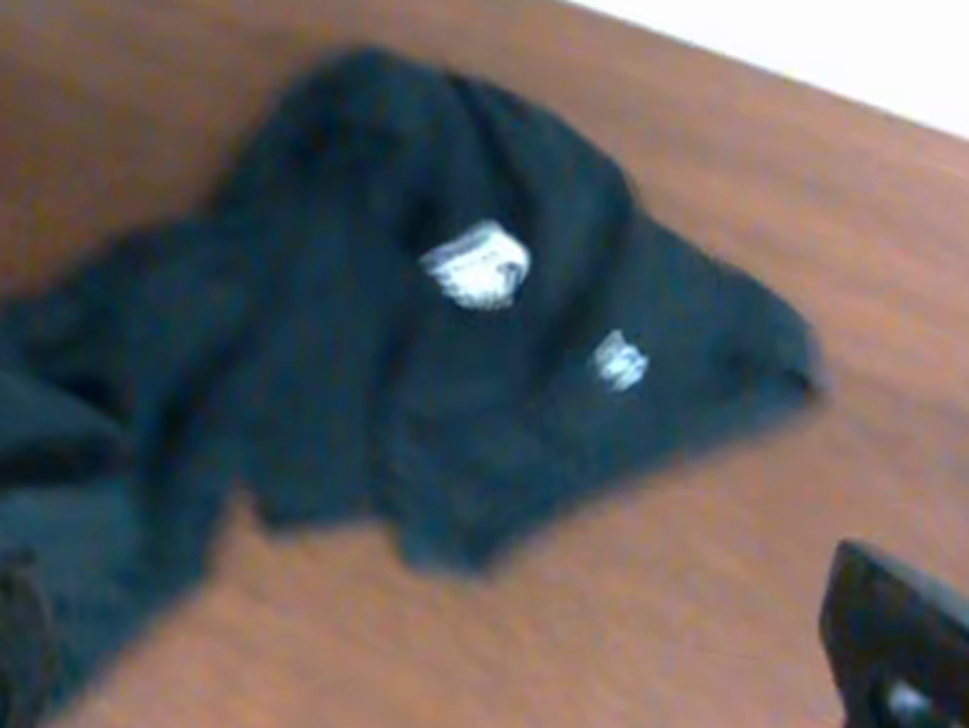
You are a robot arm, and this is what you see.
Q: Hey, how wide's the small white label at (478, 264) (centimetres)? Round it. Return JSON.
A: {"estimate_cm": 3}
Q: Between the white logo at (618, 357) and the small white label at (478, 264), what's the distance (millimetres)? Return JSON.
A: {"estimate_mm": 66}
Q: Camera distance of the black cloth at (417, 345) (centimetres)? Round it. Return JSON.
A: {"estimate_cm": 32}
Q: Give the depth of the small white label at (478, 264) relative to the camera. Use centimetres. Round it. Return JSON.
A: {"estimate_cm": 32}
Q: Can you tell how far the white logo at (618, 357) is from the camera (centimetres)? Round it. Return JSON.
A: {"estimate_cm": 32}
